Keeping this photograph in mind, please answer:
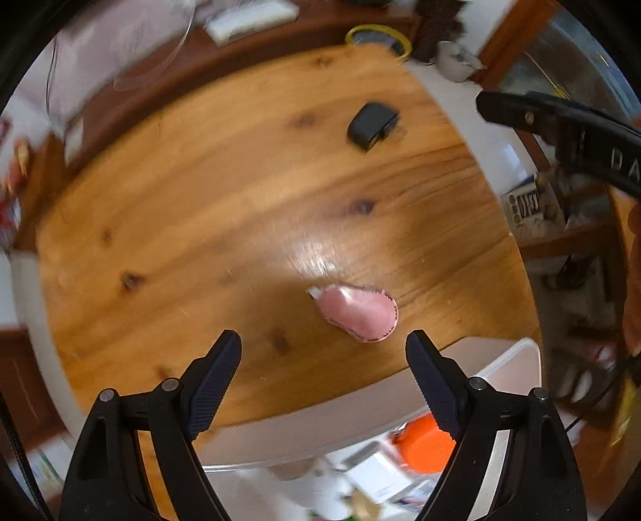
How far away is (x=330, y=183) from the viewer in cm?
22.0

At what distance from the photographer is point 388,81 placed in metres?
0.235

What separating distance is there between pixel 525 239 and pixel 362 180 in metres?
0.845

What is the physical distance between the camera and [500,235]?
224 mm

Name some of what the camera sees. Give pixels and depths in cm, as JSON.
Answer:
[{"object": "pink pouch", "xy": [359, 315], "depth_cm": 19.6}, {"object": "black plug adapter", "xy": [371, 125], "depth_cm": 20.3}, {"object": "wooden table", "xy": [200, 208], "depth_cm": 21.3}, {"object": "white bin", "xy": [517, 361], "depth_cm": 15.1}]

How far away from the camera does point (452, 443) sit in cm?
16.0

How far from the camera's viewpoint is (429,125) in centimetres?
23.1

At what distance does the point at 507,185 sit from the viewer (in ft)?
3.032

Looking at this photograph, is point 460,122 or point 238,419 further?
point 460,122

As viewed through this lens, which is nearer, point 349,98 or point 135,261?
point 135,261

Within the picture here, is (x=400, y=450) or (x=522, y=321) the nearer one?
(x=400, y=450)

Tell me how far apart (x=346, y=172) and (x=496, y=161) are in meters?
1.205

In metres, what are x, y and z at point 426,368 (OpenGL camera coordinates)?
(0.044, -0.042, -0.091)

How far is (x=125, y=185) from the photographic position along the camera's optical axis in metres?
0.211

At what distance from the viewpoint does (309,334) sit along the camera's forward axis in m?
0.208

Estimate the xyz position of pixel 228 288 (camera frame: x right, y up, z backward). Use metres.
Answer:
(-0.083, -0.018, -0.208)

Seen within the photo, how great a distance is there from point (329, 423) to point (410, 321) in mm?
115

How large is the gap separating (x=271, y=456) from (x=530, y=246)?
91.5 cm
